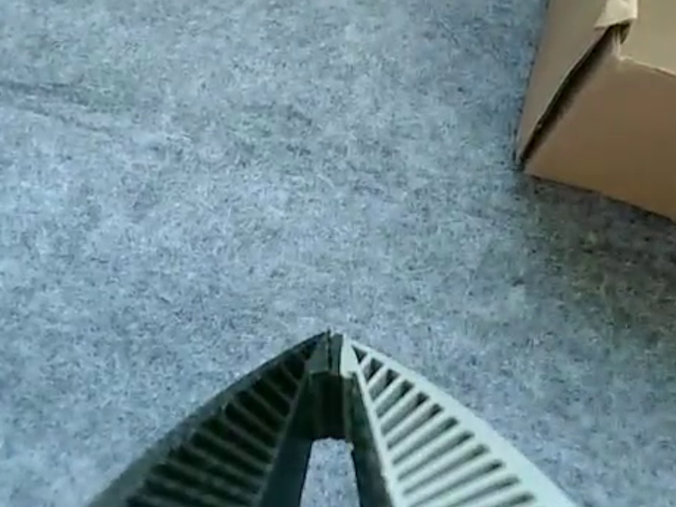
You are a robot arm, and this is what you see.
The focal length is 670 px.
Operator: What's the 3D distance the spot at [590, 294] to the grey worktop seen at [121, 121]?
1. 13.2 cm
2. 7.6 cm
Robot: 1. 13.2 cm
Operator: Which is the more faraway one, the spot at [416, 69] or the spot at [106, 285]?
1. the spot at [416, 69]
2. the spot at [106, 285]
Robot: 1. the spot at [416, 69]
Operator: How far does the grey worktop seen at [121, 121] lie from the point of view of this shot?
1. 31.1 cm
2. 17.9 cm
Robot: 2. 17.9 cm
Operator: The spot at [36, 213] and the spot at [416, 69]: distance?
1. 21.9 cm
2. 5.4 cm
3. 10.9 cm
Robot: 3. 10.9 cm
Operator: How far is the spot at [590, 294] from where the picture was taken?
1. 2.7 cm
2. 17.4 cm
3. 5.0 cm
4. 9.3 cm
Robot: 2. 17.4 cm
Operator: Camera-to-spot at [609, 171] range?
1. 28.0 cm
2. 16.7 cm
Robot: 2. 16.7 cm
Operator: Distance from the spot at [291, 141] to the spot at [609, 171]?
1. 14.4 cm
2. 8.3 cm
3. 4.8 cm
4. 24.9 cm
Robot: 2. 8.3 cm
